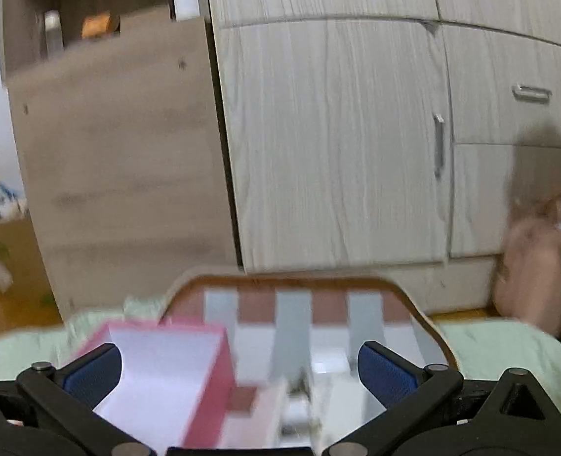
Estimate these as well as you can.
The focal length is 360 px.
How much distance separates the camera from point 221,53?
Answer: approx. 53.6 centimeters
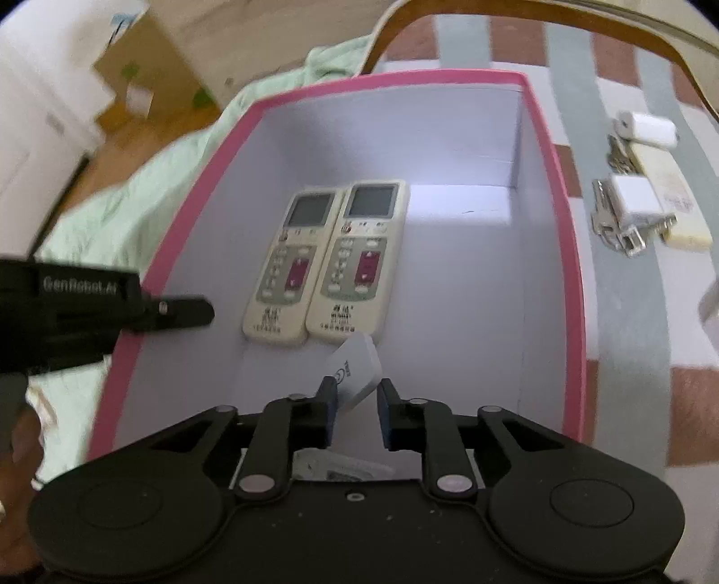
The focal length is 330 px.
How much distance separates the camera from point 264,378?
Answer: approx. 23.0 centimeters
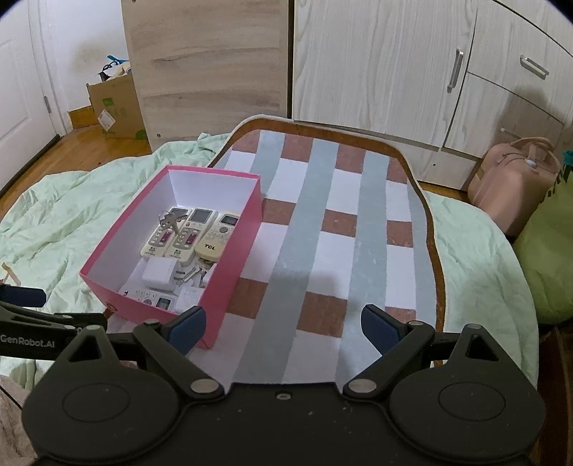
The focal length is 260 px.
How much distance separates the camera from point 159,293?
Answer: approx. 39.7 centimeters
